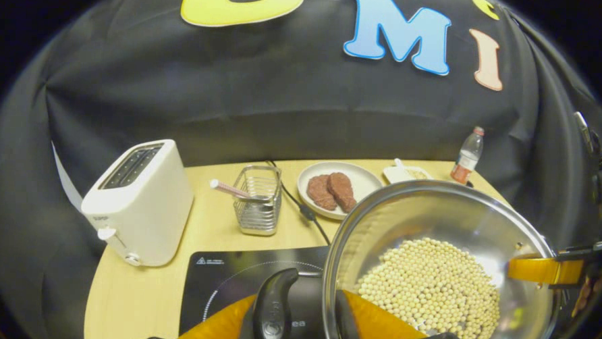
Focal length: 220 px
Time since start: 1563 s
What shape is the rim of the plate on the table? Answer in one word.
Round
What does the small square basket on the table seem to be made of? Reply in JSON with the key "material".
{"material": "metal"}
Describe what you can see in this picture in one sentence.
A pot holding many small pale yellow balls is in front of a light wooden table with a white toaster, a black cooktop, a wire basket, a plate with two brown patties and a bottle, against a black cloth backdrop with colourful letters.
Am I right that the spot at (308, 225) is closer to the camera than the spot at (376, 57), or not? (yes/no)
yes
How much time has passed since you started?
1563 seconds
